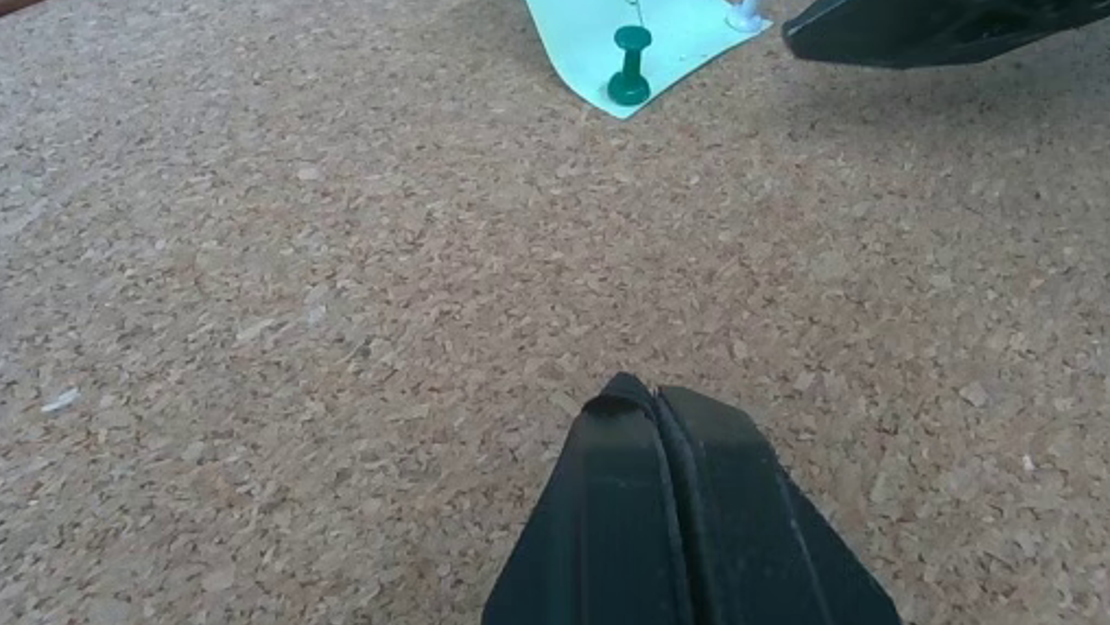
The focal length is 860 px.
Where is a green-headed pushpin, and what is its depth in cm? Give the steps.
Pixel: (628, 88)
Opposite edges: (629, 27), (629, 105)
Size in pixels = 105 - 27 = 78 px
True size ≈ 1.4 cm
Distance = focal length × true size / size in pixels = 860 × 1.4 / 78 = 15.4 cm
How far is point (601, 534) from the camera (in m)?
0.07
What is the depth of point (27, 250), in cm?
13.1
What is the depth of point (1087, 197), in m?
0.14
